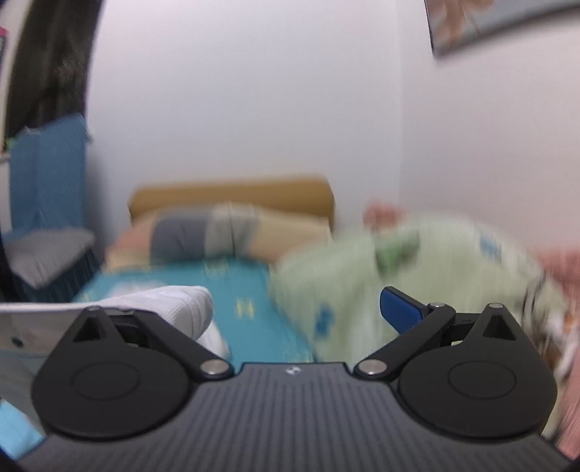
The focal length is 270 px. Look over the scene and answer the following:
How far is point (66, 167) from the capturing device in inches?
33.80

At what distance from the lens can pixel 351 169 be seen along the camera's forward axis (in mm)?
1188

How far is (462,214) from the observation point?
83.8 centimetres

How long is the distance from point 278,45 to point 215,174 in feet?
2.221

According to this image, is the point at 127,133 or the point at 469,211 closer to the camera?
the point at 469,211

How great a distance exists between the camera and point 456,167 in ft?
2.776

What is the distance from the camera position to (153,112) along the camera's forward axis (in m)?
1.066

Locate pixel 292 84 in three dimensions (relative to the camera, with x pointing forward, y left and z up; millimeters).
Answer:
(1097, 2, 616)

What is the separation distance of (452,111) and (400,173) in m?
0.443

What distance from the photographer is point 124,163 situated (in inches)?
42.94

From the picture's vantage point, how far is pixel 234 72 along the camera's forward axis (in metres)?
1.066

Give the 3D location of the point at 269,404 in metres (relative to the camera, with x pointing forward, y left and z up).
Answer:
(0.044, 0.005, -0.036)

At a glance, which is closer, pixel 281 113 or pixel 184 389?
pixel 184 389

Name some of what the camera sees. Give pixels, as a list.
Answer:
- bed (250,308)

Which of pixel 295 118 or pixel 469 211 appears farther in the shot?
pixel 295 118

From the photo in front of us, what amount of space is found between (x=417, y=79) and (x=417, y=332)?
4.139ft

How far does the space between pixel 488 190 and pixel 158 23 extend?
1635 mm

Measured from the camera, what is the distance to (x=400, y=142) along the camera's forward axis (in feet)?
3.870
